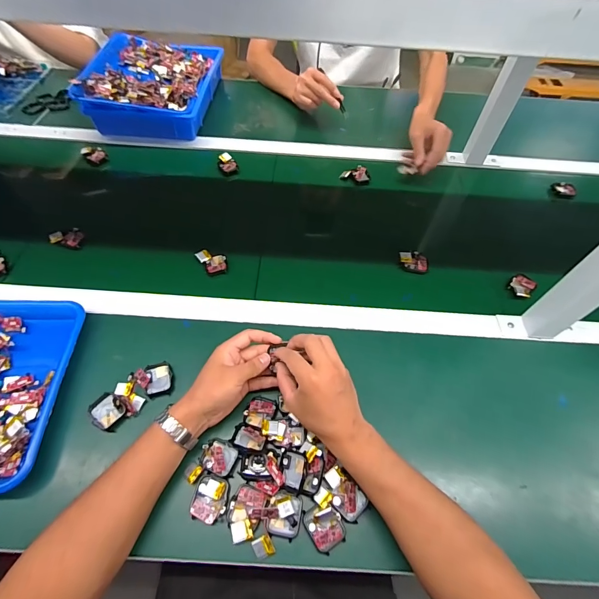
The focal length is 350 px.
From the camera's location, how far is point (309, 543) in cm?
38.6

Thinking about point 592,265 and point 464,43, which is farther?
point 592,265

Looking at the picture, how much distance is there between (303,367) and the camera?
0.389 m

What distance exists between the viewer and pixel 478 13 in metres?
0.241

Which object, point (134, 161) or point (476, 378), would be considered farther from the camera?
point (134, 161)

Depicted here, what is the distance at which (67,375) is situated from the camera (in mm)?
467

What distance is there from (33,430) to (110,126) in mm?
618

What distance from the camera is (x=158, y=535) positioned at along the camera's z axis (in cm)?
38.1

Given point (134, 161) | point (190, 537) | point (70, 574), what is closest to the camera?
point (70, 574)

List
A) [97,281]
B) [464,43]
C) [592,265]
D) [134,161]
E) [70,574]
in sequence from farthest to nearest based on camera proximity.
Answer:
[134,161] > [97,281] > [592,265] > [70,574] > [464,43]

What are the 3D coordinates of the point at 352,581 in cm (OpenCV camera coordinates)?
(8.7, 46.4, 57.4)

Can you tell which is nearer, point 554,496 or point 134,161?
point 554,496

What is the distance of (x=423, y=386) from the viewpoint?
49.3cm

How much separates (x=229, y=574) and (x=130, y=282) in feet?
1.727

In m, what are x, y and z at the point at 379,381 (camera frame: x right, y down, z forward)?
(0.114, 0.118, 0.498)

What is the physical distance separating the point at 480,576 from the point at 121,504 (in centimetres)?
35.3

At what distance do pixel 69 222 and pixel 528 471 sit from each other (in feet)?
4.261

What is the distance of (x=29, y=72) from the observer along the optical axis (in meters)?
0.876

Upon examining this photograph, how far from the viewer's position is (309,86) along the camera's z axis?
2.485 ft

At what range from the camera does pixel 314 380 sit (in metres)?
0.379

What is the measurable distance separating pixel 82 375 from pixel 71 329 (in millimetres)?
69

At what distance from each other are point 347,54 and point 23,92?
0.829m

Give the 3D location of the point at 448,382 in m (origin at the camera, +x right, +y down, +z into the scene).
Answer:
(0.213, 0.119, 0.499)
